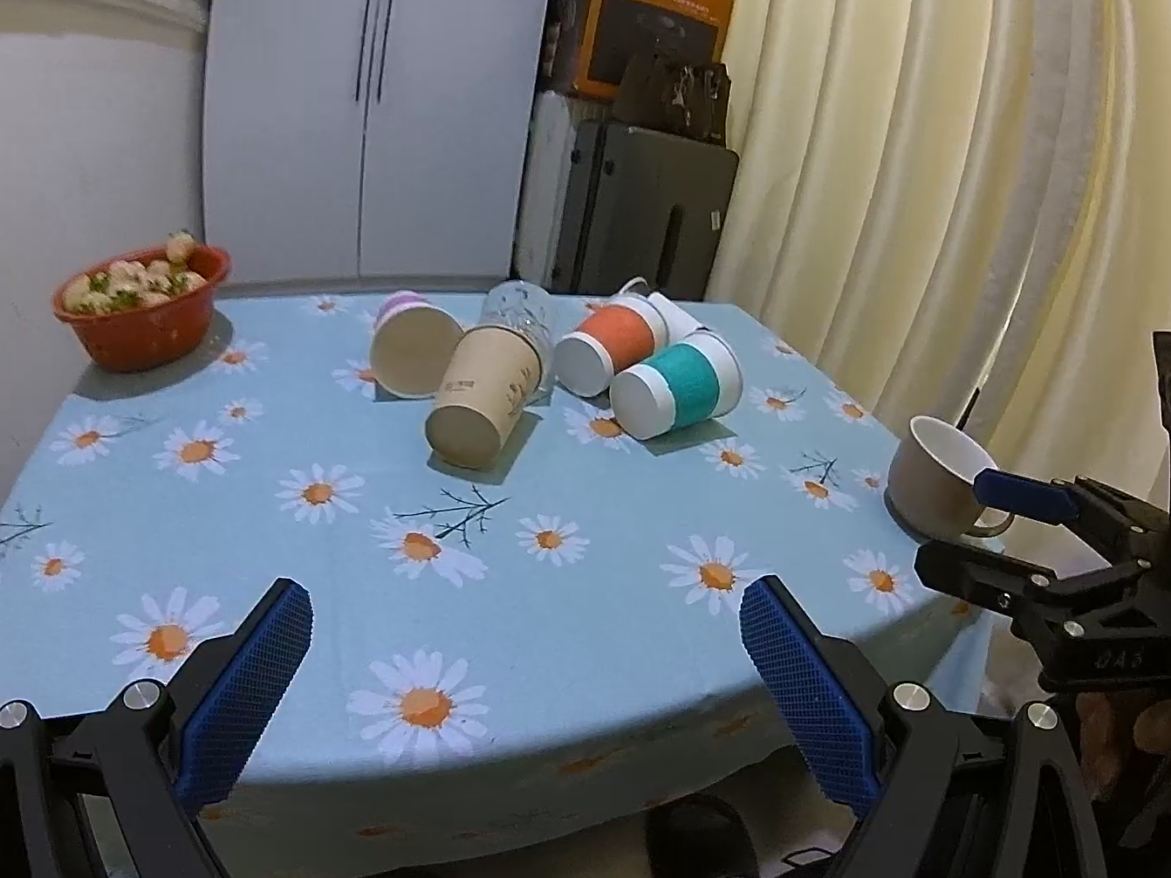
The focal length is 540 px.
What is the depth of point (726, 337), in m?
0.620
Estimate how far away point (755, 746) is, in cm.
34.8
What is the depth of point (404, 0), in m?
1.144
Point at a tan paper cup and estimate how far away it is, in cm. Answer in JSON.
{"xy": [418, 336], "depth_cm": 39.3}
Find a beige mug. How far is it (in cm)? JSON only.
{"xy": [936, 462], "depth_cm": 32.0}
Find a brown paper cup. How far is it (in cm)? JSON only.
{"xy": [495, 367], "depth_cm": 35.4}
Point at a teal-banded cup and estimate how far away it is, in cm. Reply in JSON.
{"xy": [689, 383], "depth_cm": 39.1}
